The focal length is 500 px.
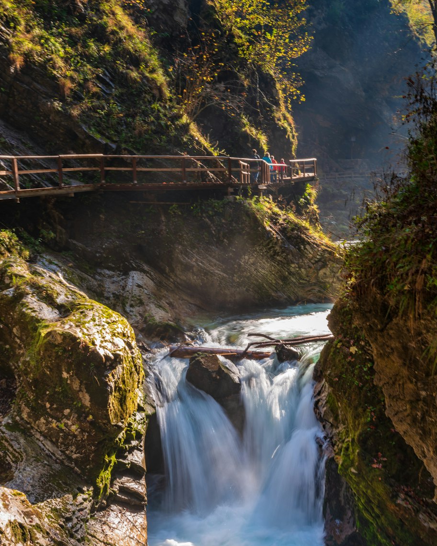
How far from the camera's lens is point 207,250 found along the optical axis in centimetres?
1630

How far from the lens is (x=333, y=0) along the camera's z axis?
4031 centimetres

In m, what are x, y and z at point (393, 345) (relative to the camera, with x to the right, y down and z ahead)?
(2.17, 0.90, 6.20)

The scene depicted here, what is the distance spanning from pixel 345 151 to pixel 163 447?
38596 mm

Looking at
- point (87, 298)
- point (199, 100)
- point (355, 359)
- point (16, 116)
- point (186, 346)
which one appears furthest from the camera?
point (199, 100)

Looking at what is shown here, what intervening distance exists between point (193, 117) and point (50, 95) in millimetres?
5808

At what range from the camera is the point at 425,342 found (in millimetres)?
5579

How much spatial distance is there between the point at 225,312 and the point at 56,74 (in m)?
8.99

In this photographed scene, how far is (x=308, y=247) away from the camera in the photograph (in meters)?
18.3

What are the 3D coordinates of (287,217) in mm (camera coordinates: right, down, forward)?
(2619, -2089, 18932)

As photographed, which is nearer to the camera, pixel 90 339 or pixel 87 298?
pixel 90 339

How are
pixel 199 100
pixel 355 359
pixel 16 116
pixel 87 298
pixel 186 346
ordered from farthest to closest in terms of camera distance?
pixel 199 100
pixel 16 116
pixel 186 346
pixel 87 298
pixel 355 359

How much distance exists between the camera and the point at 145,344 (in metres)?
12.3

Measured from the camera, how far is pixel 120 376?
8147mm

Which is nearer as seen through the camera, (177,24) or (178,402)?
(178,402)

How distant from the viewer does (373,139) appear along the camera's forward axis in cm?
4382

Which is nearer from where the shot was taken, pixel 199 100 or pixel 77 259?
pixel 77 259

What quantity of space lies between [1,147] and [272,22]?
1823cm

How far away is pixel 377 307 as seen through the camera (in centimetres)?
633

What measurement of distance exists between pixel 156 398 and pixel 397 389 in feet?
17.2

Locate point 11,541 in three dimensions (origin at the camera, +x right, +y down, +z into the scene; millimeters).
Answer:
(-2332, 3026, 5596)

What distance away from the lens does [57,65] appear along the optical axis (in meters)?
15.7

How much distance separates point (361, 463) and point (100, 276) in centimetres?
877
